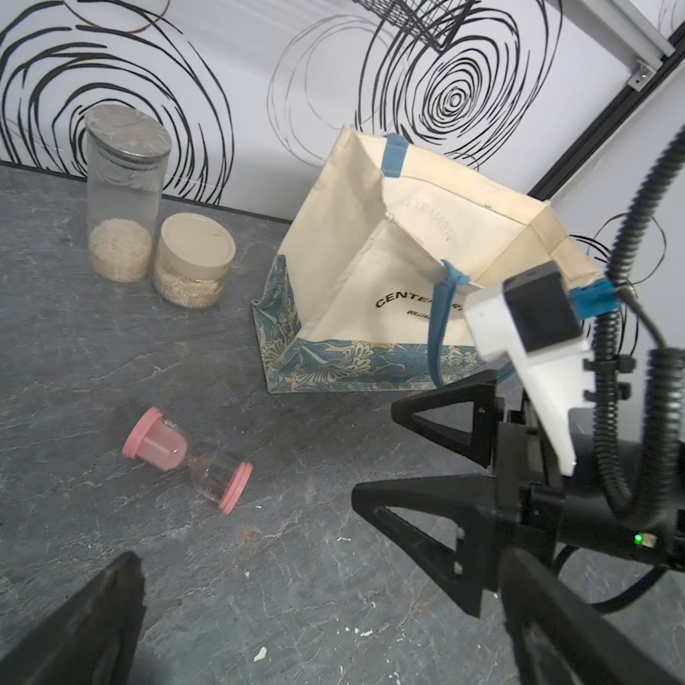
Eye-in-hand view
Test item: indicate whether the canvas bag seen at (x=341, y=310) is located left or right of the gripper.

Right, no doubt.

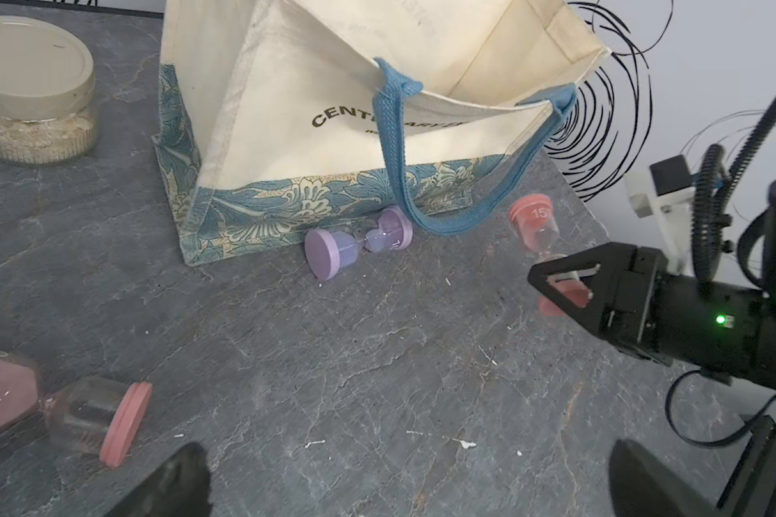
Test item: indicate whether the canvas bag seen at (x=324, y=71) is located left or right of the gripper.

Left, no doubt.

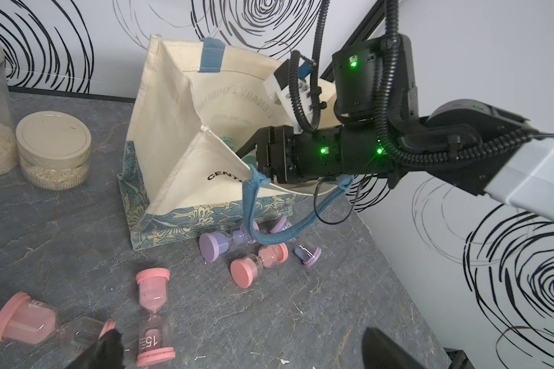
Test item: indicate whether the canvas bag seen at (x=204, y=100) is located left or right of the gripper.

Left, no doubt.

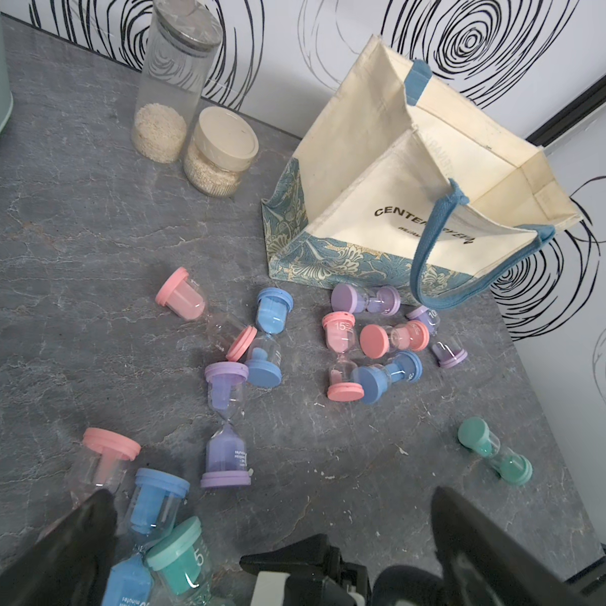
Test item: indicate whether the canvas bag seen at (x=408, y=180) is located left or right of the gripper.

Right, no doubt.

